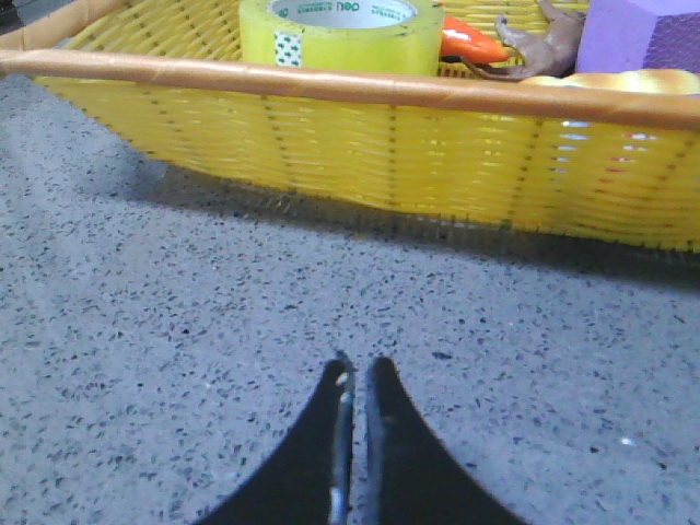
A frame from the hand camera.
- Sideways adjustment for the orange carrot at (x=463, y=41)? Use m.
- right: 0.072 meters
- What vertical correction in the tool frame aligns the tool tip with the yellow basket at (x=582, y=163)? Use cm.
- up: 3.6 centimeters
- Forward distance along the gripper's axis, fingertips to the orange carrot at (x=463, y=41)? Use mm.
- approximately 264 millimeters
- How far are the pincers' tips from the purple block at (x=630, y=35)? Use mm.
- approximately 265 millimeters
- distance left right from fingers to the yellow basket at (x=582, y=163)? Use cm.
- right: 7.4 centimeters
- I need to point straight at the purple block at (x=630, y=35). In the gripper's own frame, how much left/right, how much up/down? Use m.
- right: 0.148 meters / up: 0.077 meters
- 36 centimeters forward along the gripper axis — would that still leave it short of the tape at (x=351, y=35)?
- no
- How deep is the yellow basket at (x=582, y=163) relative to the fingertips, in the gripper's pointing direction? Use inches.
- approximately 2.9 inches
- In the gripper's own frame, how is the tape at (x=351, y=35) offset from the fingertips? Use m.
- right: 0.001 meters / up: 0.077 meters / forward: 0.172 meters
